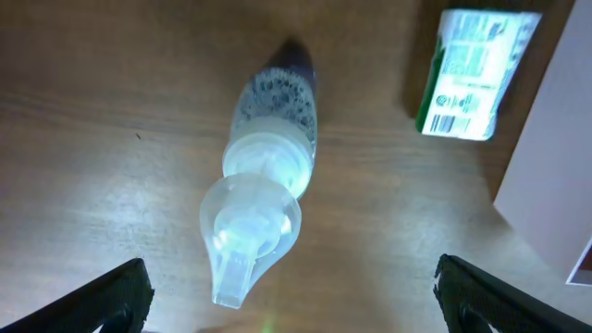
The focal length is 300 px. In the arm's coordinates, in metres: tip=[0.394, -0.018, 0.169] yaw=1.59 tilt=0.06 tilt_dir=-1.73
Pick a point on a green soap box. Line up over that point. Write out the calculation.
Green soap box: at (467, 74)
Going straight down, the gripper lands at: (296, 246)
Offset right in the image ≈ 0.108 m
Offset up in the image ≈ 0.043 m
Image right, in the arm's axes = (cos(yaw), sin(yaw)) = (cos(1.59), sin(1.59)) = (-0.019, 1.000)
Image up, in the arm's axes = (-sin(yaw), cos(yaw)) = (-1.000, -0.019)
Move = offset right · image right + offset up · image up = 0.108 · (-0.019, 1.000) + 0.043 · (-1.000, -0.019) = (-0.045, 0.107) m
Target = tip + move = (0.394, -0.018) + (-0.045, 0.107) = (0.349, 0.089) m
Distance to move = √((-0.045)² + 0.107²) = 0.116 m
Lined up to begin with (within 0.02 m)? 0.116 ≥ 0.02, so no
